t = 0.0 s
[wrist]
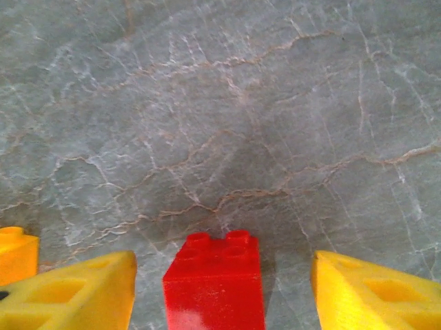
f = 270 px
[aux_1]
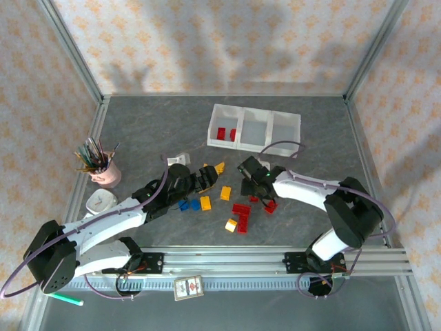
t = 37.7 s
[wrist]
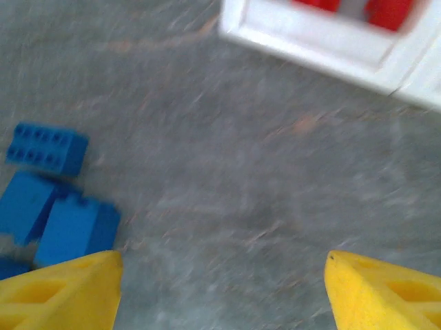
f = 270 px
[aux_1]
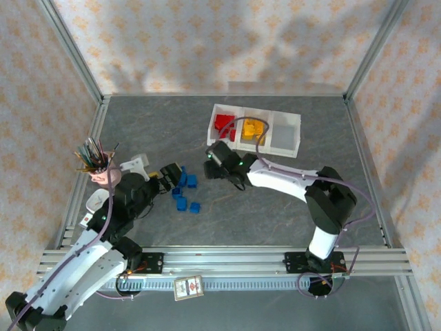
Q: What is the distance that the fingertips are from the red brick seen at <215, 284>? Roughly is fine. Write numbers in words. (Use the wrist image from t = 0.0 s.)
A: One centimetre
